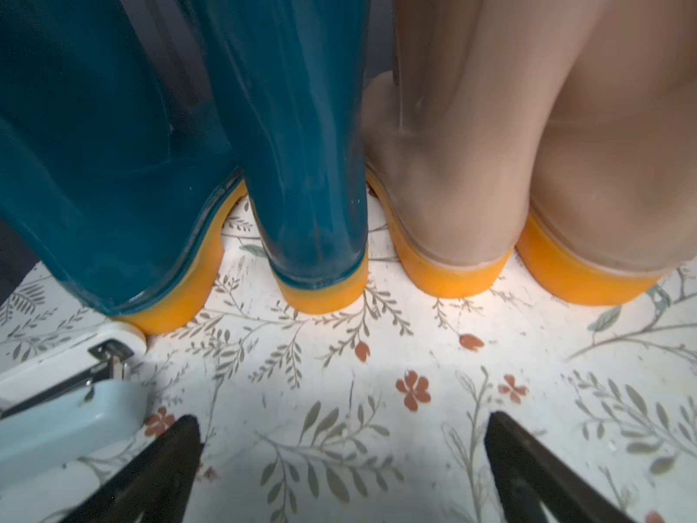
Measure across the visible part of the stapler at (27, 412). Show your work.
Actual size ≈ 4.8 cm
Endpoints: (9, 370), (51, 467)
Size in the image = sqrt((51 - 9)^2 + (467 - 370)^2) = 106 px
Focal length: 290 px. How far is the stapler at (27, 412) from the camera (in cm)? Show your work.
Depth = focal length * actual size / size in the image = 290 * 4.8 / 106 = 13.1 cm
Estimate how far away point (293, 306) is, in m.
0.174
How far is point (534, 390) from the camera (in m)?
0.135
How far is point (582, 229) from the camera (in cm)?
13.6
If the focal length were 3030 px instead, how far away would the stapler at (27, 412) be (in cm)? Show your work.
Depth = focal length * actual size / size in the image = 3030 * 4.8 / 106 = 137.2 cm
